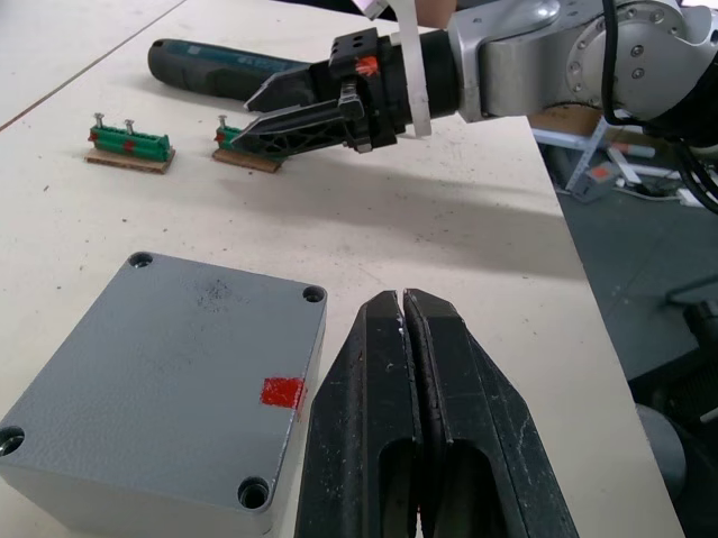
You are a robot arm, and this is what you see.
Prompt: The lid at (180,370): how much farther than the surface at (472,381)? [centimetres] Reply in plain English.
Response: The lid at (180,370) is 5.9cm farther back.

Prompt: Check whether the distance from the camera to the surface at (567,355) exceeds 40cm. True or false?
Response: false

Prompt: For this image, determine the depth of the surface at (79,522). [centimetres] Reply in plain English.
Response: The camera is 13.2cm from the surface at (79,522).

Prompt: Could you figure out which of the surface at (503,402) and the surface at (546,188) is farther away? Reply in plain English.
Response: That would be the surface at (546,188).

Prompt: Please verify whether the lens is less than 80cm from the surface at (519,127). True or false?
Response: true

